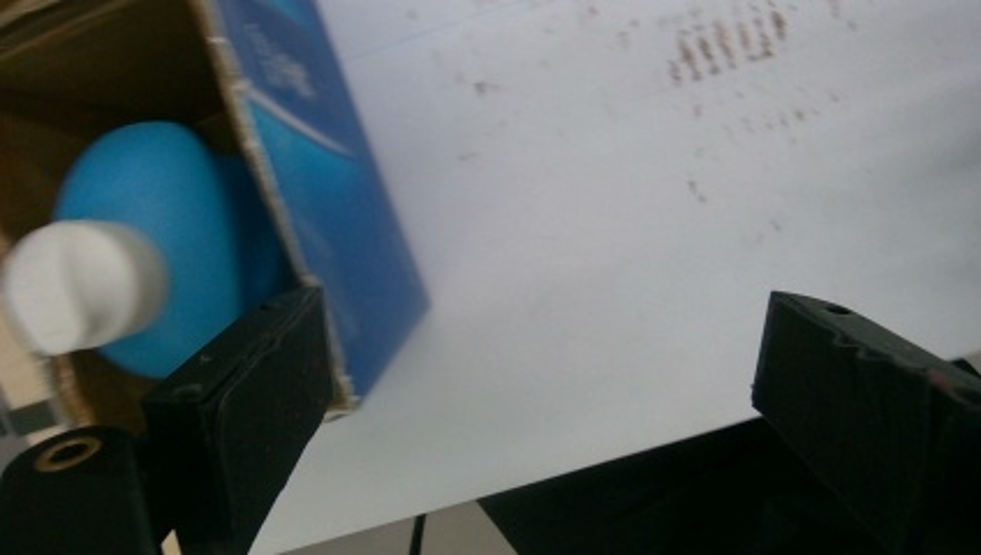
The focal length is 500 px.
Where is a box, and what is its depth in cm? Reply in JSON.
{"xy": [107, 63], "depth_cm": 19.6}
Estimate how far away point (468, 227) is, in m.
0.320
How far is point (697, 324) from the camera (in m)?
0.329
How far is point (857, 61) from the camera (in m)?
0.301
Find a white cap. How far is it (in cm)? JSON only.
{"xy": [86, 269], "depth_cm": 12.3}
